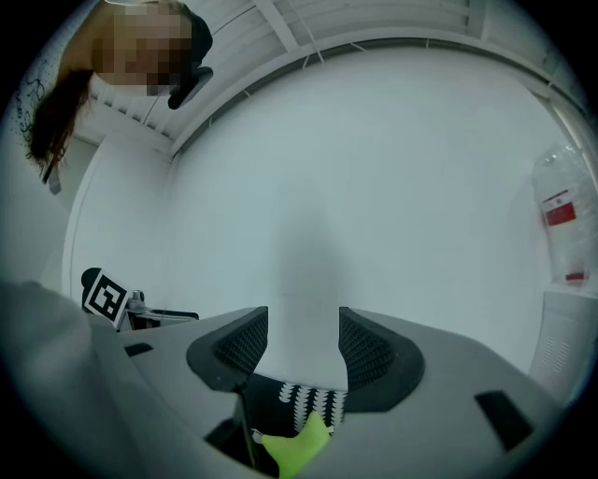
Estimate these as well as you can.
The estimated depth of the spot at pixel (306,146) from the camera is 591 millimetres.
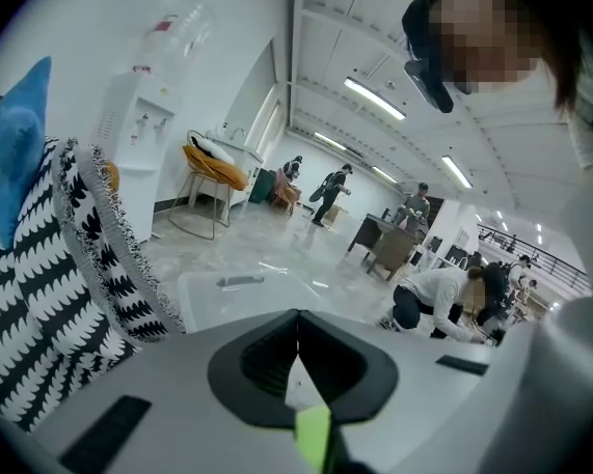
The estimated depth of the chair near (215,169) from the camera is 958 millimetres.
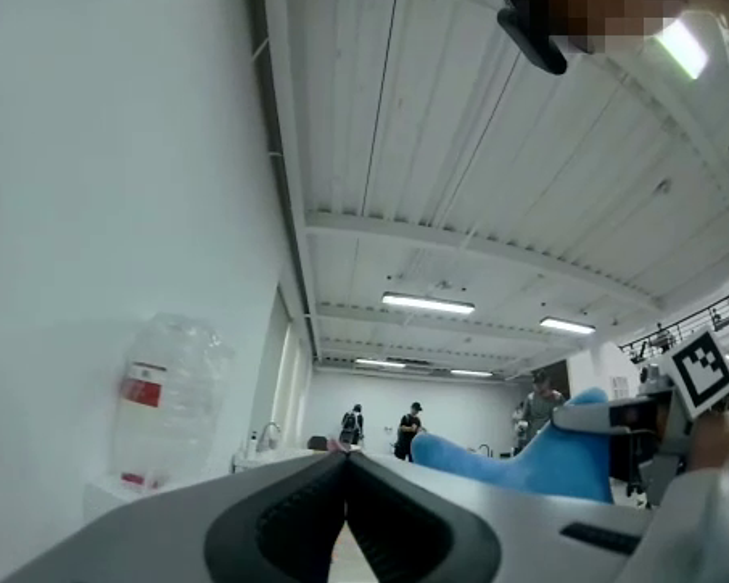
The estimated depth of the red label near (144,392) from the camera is 418 millimetres.
